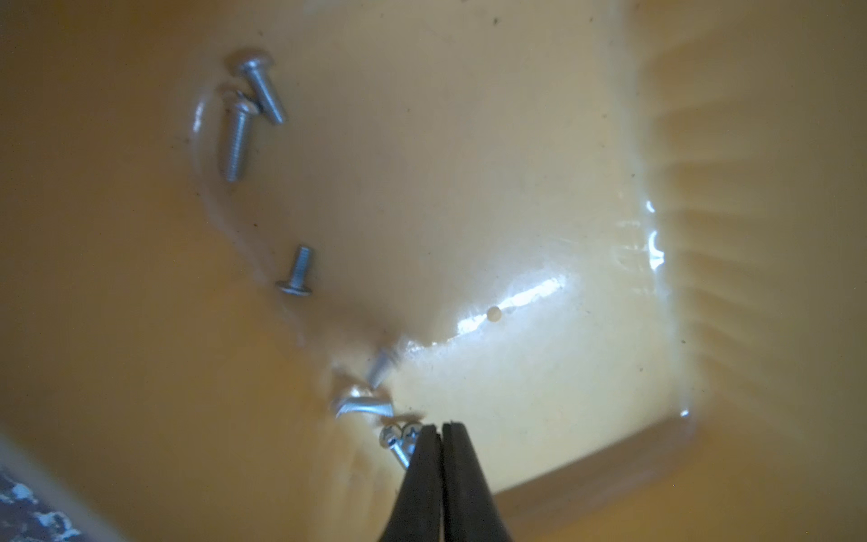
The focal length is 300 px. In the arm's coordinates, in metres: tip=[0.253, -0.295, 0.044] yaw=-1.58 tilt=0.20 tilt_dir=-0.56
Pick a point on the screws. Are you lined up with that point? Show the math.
Screws: at (235, 141)
Where the gripper would land: (428, 375)
Gap right in the image: about -0.058 m
Gap up in the image: about 0.084 m
Image right, in the arm's axes = (cos(yaw), sin(yaw)) = (cos(-1.58), sin(-1.58)) = (-0.009, -1.000)
Image up, in the arm's axes = (-sin(yaw), cos(yaw)) = (1.000, -0.009)
Move = gap right * image right + gap up * image up = -0.058 * (-0.009, -1.000) + 0.084 * (1.000, -0.009) = (0.085, 0.057) m
Goal = tip + move = (0.253, -0.295) + (0.085, 0.057) = (0.338, -0.238) m
Distance to move = sqrt(0.085^2 + 0.057^2) = 0.102 m
Lined up (within 0.02 m)? 0.102 >= 0.02, so no
